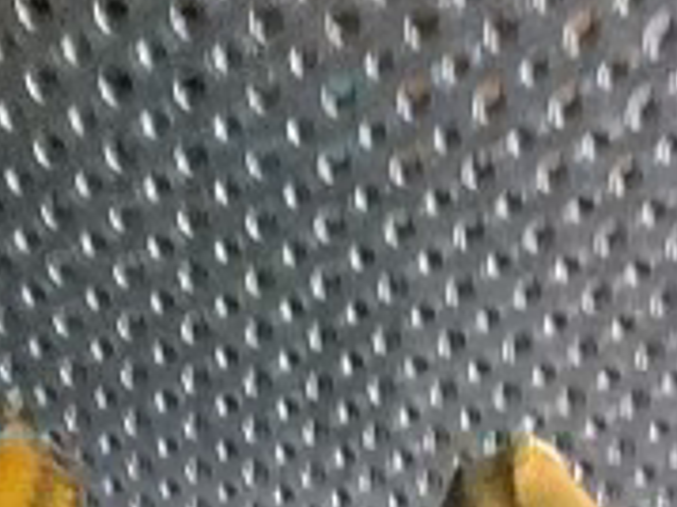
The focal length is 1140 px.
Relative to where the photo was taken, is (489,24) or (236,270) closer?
(489,24)

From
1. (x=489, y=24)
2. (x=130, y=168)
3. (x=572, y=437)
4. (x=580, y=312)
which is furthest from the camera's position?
(x=572, y=437)

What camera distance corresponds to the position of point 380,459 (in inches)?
15.16

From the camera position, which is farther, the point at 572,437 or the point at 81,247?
the point at 572,437

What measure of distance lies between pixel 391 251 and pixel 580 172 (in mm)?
57

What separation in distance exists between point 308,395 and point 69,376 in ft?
0.257

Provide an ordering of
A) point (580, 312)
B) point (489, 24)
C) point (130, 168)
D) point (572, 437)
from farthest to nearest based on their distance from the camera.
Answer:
point (572, 437)
point (580, 312)
point (130, 168)
point (489, 24)

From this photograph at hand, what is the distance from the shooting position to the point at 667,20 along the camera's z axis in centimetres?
29.9

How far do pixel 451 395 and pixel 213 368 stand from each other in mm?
78

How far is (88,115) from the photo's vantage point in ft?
1.034

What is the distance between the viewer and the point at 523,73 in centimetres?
30.8

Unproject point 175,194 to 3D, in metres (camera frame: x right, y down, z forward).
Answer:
(-0.047, -0.017, 0.327)

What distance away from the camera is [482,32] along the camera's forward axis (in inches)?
11.82

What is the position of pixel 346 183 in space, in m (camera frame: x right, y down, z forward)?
(0.002, -0.020, 0.325)

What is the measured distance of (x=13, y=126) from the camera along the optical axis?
315mm

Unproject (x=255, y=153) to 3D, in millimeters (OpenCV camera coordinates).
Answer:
(-23, -28, 320)

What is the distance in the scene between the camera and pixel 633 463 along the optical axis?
0.386 m

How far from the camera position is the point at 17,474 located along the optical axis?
0.403ft

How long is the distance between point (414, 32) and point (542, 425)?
0.145 meters

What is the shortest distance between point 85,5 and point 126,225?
0.225 feet

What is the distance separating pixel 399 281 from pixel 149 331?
0.080 metres

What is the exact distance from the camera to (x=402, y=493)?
1.302 ft
